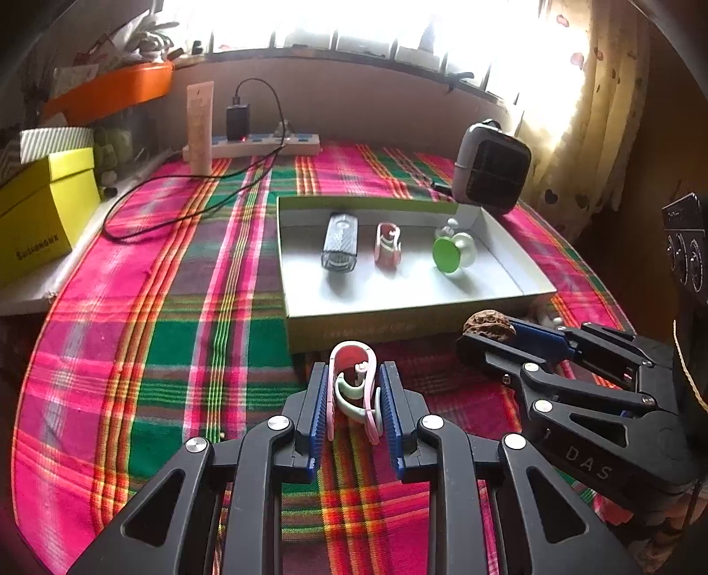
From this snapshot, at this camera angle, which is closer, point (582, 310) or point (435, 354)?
point (435, 354)

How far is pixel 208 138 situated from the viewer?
0.956 feet

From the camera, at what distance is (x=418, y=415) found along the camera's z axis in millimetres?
82

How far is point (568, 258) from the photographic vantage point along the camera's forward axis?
350 millimetres

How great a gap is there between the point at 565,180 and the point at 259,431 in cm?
94.7

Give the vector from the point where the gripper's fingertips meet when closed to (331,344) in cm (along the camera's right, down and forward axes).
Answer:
(-1.4, -0.8, 3.5)

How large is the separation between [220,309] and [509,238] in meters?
0.29

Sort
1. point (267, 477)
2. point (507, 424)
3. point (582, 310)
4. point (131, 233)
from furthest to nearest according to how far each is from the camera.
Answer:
point (582, 310)
point (131, 233)
point (507, 424)
point (267, 477)

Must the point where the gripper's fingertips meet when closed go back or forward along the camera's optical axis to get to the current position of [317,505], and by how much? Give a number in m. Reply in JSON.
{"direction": "back", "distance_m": 0.023}

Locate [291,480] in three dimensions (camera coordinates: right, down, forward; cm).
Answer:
(-1.8, 5.2, 6.5)

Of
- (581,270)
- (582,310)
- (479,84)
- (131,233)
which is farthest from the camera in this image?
(479,84)

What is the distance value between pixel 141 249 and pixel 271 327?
0.17 m

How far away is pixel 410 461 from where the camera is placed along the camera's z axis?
6.6cm

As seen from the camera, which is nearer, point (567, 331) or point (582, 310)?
point (567, 331)

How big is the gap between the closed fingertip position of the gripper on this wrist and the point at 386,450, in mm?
51

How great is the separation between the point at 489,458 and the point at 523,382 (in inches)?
1.94

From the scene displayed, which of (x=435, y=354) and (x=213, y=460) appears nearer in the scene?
(x=213, y=460)

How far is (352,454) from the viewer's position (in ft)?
0.42

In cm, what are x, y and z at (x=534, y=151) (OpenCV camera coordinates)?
(53.9, -44.5, 59.3)

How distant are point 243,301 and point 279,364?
5.9cm

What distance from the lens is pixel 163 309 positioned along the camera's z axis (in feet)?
0.56

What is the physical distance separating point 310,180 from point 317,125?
0.949ft

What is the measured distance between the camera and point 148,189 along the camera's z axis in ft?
0.95

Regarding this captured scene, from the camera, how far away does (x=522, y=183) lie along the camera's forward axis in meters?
0.33

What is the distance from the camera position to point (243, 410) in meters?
0.14

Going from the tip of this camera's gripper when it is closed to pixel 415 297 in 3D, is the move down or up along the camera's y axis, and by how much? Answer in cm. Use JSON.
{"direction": "up", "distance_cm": 3.7}

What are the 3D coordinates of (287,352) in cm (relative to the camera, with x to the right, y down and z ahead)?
(-4.2, 3.2, 16.7)
